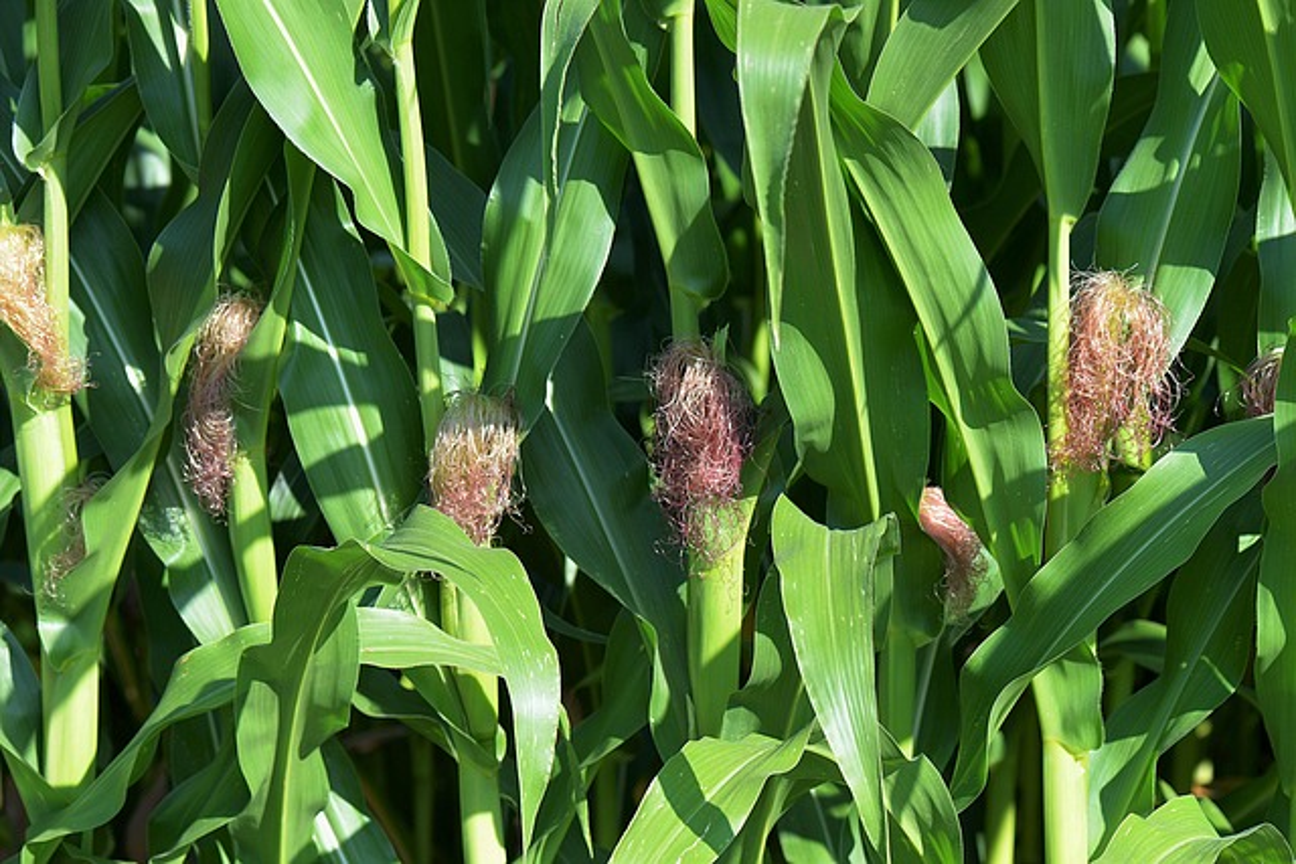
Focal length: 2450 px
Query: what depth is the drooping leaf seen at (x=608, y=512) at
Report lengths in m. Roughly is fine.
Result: 1.4 m
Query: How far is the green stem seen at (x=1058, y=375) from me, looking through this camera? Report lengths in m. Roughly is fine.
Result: 1.4 m
